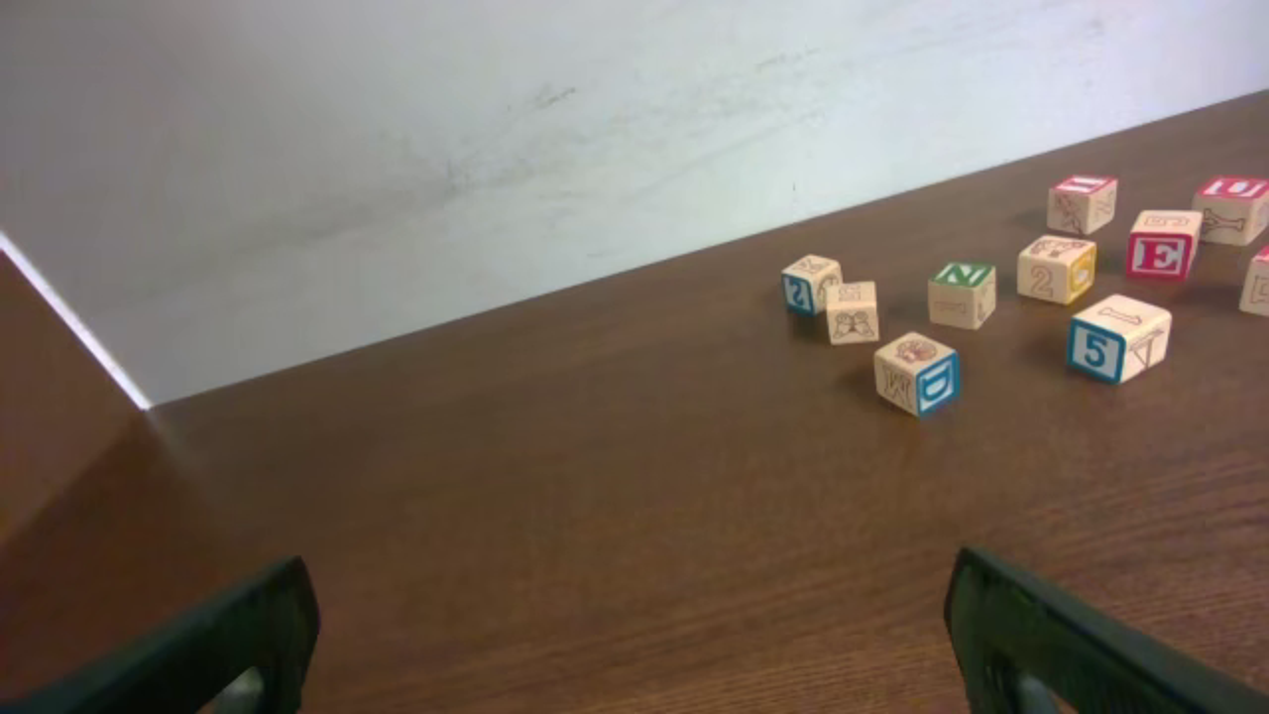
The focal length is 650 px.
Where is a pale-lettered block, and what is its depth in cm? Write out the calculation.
Position in the image: (1059, 258)
Endpoints: (1052, 301), (1060, 236)
Size in the image = √((1060 − 1052)² + (301 − 236)²) = 65 px
Physical size ≈ 4.1 cm
Distance = focal length × physical size / size in the image = 650 × 4.1 / 65 = 41.0 cm
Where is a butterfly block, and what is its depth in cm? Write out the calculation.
Position in the image: (915, 363)
Endpoints: (917, 334), (917, 415)
Size in the image = 415 − 334 = 81 px
Physical size ≈ 4.5 cm
Distance = focal length × physical size / size in the image = 650 × 4.5 / 81 = 36.1 cm
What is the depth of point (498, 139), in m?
0.553
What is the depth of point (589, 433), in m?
0.418
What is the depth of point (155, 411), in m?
0.659
